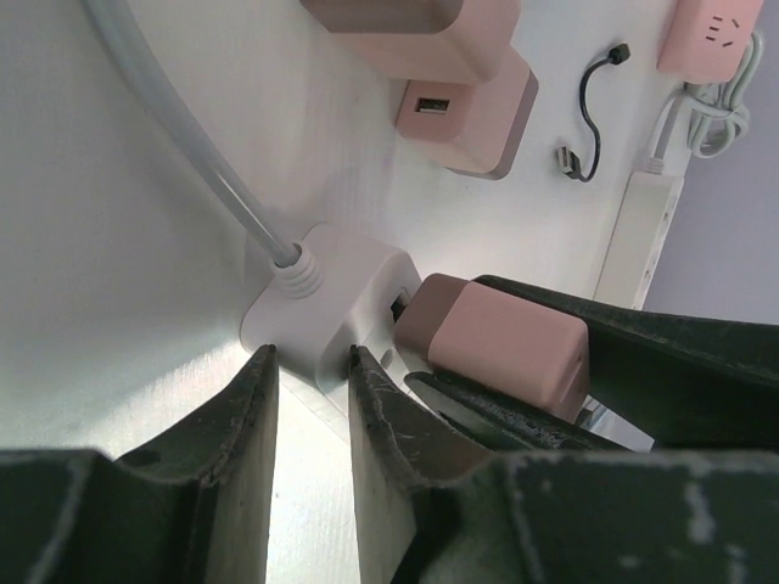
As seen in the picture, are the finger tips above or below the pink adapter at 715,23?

below

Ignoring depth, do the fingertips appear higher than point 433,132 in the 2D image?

no

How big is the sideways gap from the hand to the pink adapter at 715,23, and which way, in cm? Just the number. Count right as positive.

27.2

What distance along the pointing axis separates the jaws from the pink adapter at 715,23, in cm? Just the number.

28.3

